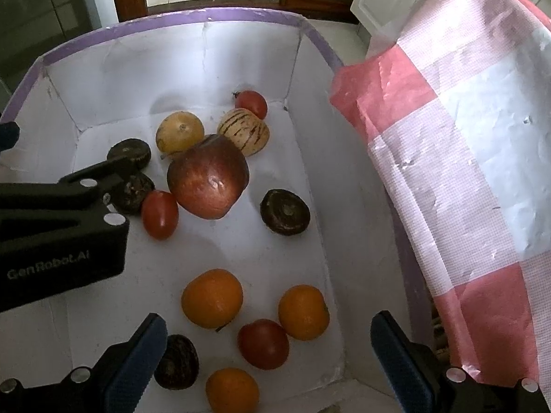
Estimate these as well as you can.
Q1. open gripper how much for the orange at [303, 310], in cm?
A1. 3.5 cm wide.

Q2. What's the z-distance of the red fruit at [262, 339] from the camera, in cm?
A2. That's 19.3 cm.

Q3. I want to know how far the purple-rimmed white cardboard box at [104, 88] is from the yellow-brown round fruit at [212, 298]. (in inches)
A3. About 8.8 in.

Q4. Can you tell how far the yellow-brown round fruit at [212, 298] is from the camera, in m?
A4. I'd say 0.189 m.

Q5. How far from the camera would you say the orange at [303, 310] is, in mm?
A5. Around 197 mm.

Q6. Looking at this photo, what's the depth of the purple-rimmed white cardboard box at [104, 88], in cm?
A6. Estimated at 21.6 cm.

